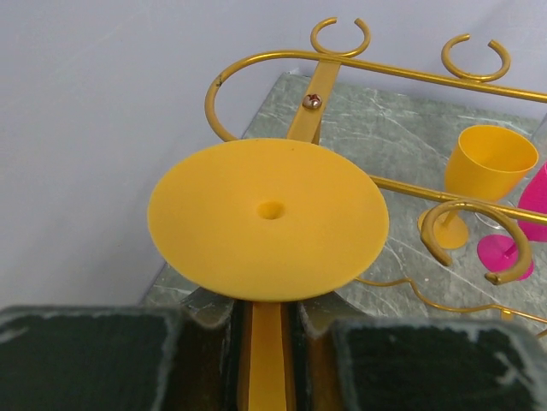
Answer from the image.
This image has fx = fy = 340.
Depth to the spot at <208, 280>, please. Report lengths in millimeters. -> 84 millimeters.
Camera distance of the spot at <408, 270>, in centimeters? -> 47.2 centimeters.
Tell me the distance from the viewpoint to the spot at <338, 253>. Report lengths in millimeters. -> 91 millimeters.
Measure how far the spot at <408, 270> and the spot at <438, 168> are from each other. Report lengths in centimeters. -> 22.3 centimeters.
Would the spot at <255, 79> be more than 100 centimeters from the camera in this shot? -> No.
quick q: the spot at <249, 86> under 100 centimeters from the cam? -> Yes.
